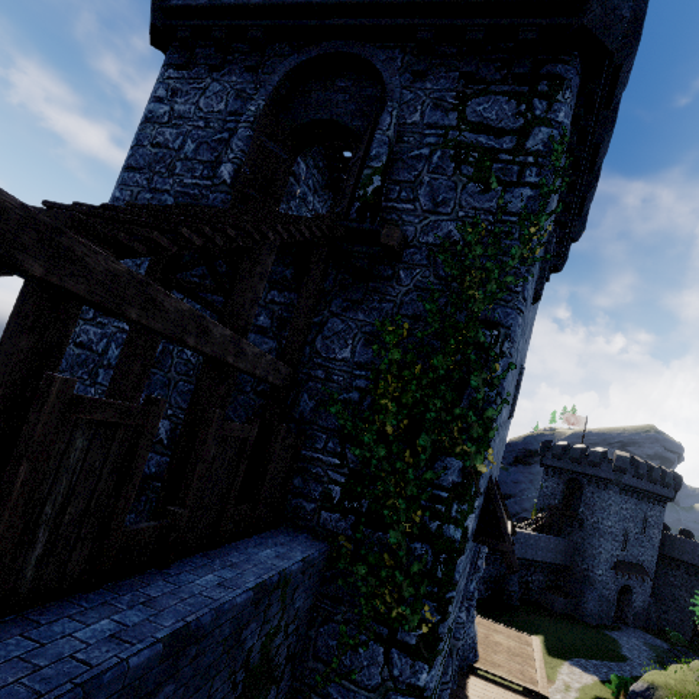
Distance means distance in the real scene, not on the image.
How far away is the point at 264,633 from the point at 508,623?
40.3 metres

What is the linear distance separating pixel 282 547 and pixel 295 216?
19.2ft

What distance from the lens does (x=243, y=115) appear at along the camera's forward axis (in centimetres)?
1065

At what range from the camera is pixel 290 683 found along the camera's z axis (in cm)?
714

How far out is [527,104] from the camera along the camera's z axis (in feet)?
28.4

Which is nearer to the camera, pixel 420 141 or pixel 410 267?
pixel 410 267

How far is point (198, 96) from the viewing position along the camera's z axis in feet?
37.8

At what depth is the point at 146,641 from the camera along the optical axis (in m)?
3.45

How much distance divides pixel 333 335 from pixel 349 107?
544cm

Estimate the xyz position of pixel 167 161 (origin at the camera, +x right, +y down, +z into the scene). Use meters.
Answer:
(-4.12, -4.29, 11.32)

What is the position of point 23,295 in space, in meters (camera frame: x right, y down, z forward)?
(-2.52, -0.40, 3.89)

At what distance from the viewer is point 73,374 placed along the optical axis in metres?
10.6

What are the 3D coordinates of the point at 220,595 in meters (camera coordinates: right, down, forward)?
(-1.25, 2.43, 4.57)

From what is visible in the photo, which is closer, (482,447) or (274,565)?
(274,565)

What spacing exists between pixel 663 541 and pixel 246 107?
6378cm

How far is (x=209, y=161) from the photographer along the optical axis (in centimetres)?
1090

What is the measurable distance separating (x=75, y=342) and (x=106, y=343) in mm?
839

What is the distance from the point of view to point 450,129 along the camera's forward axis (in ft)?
29.7

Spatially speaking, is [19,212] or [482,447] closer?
[19,212]

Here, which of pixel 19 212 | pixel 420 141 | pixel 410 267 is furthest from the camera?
pixel 420 141

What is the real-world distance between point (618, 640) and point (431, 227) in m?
47.0

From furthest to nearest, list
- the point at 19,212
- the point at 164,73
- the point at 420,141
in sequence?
1. the point at 164,73
2. the point at 420,141
3. the point at 19,212

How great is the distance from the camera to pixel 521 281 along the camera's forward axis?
25.8 ft
